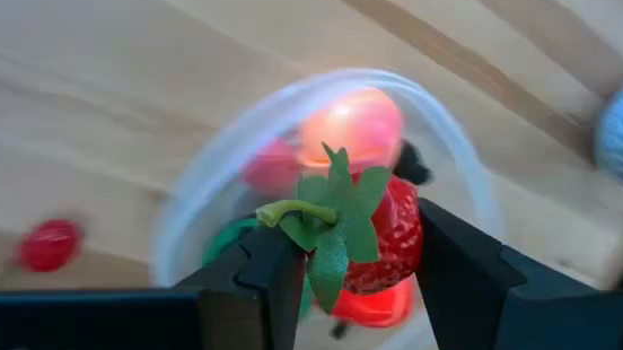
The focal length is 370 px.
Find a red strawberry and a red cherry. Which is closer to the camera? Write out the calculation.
Red strawberry: at (375, 276), depth: about 8.5 cm
Red cherry: at (51, 244), depth: about 17.1 cm
Comparison: 8.5 < 17.1
Closer to the camera: red strawberry
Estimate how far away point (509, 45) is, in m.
0.239
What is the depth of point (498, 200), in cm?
27.7
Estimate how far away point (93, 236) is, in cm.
19.1
